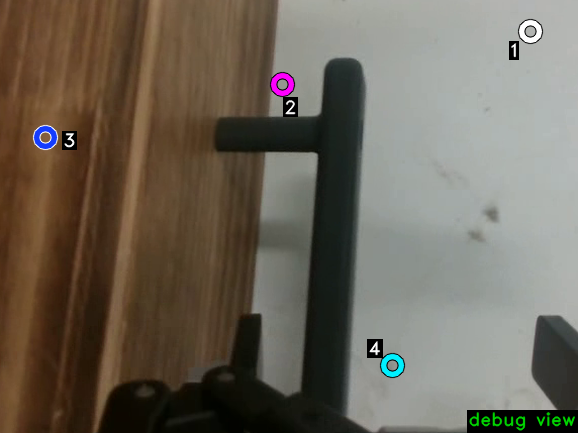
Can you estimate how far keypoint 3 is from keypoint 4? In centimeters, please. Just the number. 17.1
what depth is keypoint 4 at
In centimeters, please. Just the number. 26.6
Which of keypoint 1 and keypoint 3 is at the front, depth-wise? keypoint 3
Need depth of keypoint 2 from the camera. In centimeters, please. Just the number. 30.5
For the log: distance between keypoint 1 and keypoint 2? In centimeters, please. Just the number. 11.7
